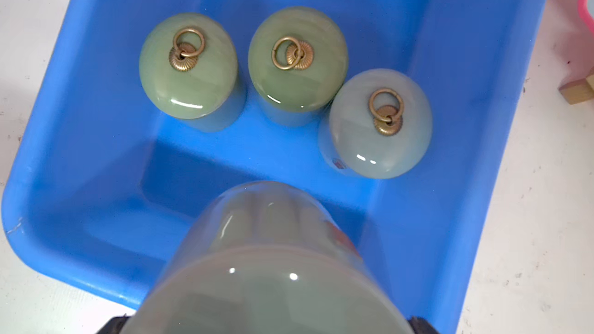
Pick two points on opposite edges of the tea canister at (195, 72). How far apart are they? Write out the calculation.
Real size ≈ 7.6 cm
Opposite edges: (142, 86), (237, 62)
Size in pixels = sqrt((237 - 142)^2 + (86 - 62)^2) = 98 px
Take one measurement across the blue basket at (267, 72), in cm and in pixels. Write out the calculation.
Real size ≈ 31.1 cm
Opposite edges: (65, 16), (506, 138)
Size in pixels = sqrt((506 - 65)^2 + (138 - 16)^2) = 458 px
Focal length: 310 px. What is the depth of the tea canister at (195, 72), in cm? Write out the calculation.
Depth = focal length * real size / size in pixels = 310 * 7.6 / 98 = 24.0 cm
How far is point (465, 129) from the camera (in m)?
0.220
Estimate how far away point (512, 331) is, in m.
0.317
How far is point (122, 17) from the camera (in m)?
0.254
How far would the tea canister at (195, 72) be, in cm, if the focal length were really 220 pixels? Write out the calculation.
Depth = focal length * real size / size in pixels = 220 * 7.6 / 98 = 17.1 cm
